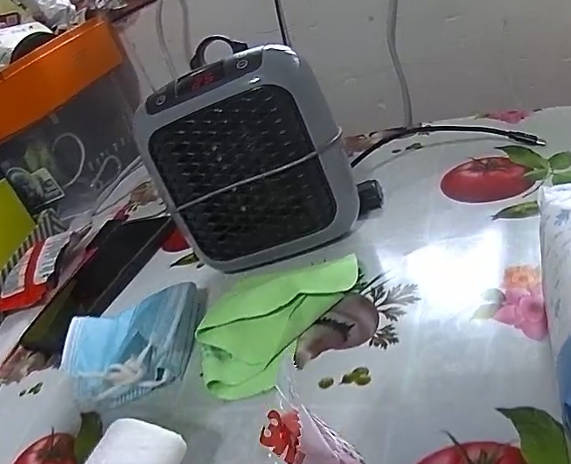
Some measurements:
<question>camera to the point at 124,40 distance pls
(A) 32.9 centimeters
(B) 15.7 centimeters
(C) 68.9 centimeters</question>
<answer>C</answer>
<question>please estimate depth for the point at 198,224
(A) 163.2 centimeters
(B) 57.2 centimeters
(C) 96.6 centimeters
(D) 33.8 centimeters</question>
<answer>D</answer>
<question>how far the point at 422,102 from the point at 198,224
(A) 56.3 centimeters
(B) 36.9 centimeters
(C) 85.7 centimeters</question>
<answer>B</answer>
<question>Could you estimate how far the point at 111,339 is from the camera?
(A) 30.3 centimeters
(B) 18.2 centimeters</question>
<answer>A</answer>
